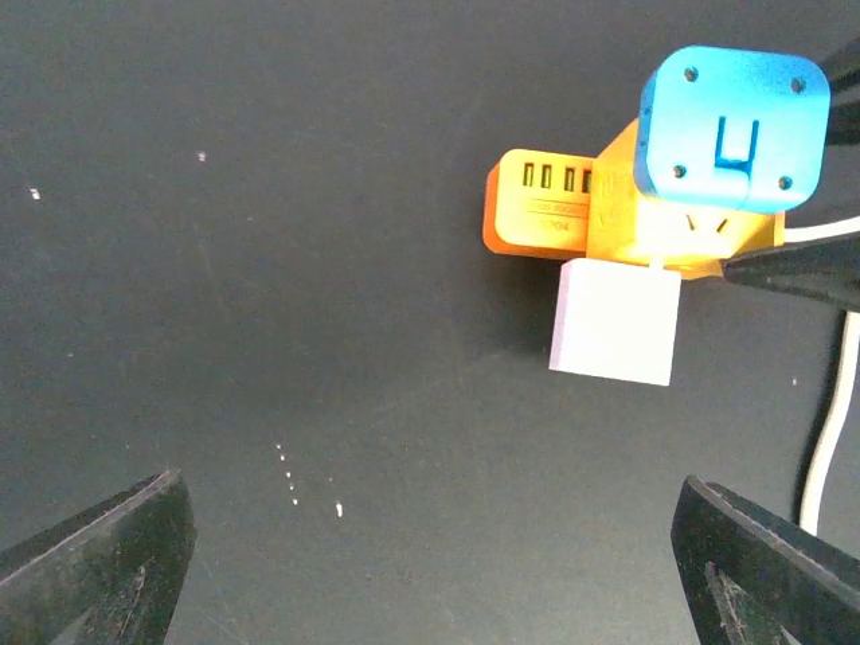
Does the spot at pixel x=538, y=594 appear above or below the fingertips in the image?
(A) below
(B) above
(A)
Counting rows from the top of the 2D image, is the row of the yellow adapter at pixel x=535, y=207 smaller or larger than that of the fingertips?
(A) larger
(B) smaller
(B)
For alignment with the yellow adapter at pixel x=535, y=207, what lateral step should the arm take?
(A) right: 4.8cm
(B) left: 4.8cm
(A)
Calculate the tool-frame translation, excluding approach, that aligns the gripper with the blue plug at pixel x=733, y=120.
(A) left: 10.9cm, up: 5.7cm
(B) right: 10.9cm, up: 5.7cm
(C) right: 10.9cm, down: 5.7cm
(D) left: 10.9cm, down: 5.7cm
(B)
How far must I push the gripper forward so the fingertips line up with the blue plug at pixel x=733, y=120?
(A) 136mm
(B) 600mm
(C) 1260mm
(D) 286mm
(A)
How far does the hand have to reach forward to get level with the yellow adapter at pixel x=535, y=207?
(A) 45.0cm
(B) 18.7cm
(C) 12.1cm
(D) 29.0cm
(B)
